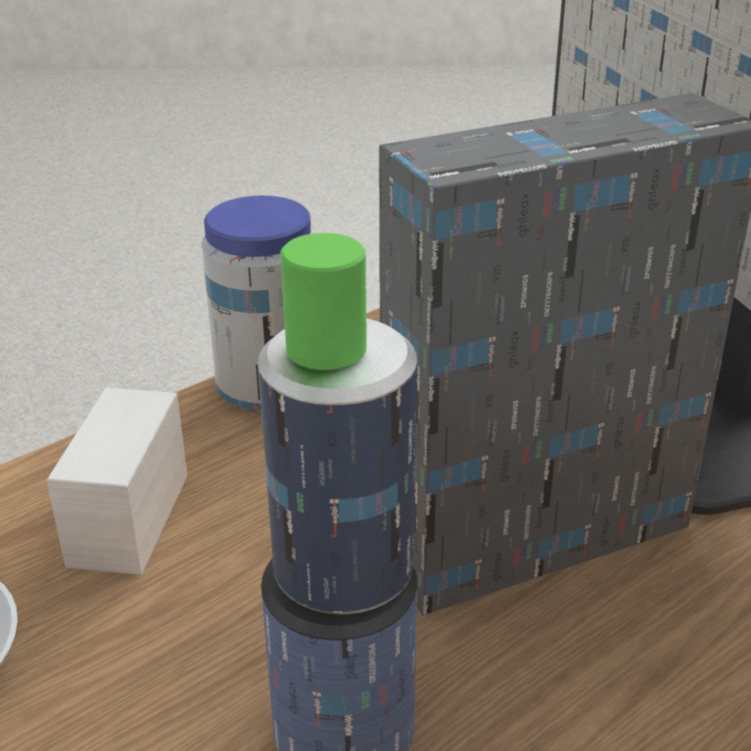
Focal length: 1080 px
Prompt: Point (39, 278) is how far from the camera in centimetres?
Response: 243.0 centimeters

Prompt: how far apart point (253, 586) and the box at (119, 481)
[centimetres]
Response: 10.4 centimeters

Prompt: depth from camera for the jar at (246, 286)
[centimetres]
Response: 75.4 centimeters

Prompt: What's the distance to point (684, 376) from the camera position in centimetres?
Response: 62.8 centimeters

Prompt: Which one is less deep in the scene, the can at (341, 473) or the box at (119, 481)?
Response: the can

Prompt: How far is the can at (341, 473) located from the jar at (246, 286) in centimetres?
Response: 33.8 centimeters

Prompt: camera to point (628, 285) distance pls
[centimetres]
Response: 57.3 centimeters

